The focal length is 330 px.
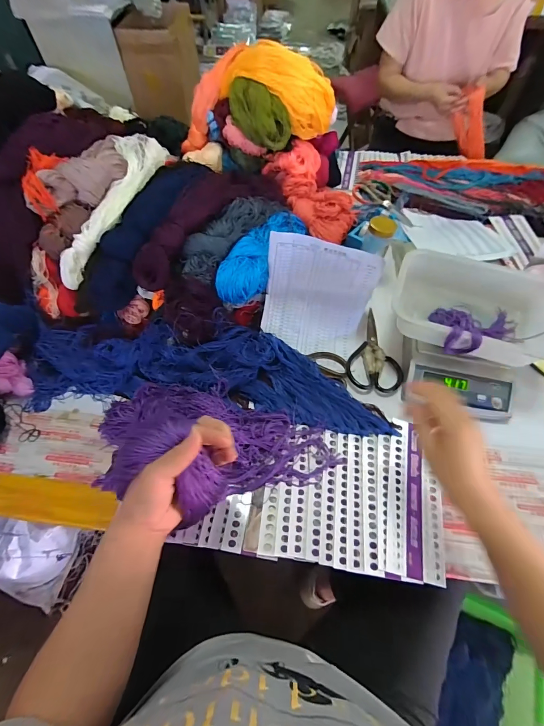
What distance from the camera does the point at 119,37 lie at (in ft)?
6.464

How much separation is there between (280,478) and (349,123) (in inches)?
99.78

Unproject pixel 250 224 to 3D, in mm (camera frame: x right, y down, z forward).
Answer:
(-43, -283, 671)

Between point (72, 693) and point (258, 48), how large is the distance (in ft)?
3.720

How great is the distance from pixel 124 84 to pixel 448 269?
2.522 metres

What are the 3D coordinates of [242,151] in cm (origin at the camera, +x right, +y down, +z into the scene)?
(-7.5, -53.5, 83.0)

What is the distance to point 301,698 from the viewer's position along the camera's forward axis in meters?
0.287

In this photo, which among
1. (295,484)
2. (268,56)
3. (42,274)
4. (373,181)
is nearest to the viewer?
(295,484)

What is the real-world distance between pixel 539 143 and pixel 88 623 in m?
3.015

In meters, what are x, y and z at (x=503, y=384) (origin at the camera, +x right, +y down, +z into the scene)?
(0.419, 0.038, 0.593)

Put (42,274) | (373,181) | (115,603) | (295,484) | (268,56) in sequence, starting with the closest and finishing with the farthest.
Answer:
(115,603), (295,484), (42,274), (268,56), (373,181)

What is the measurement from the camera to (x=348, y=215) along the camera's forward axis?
82.3 centimetres

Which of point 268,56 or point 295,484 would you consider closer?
point 295,484

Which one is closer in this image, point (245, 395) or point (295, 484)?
point (295, 484)

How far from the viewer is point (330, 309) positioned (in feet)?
2.257

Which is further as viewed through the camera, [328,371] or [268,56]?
[268,56]

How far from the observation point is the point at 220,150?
0.887m

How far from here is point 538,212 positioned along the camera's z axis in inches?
36.52

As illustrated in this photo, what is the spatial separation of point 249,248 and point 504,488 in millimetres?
609

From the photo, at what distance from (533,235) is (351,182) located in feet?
1.783

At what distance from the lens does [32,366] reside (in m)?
0.652

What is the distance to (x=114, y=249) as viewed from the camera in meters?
0.574

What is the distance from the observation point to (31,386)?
65.6 cm
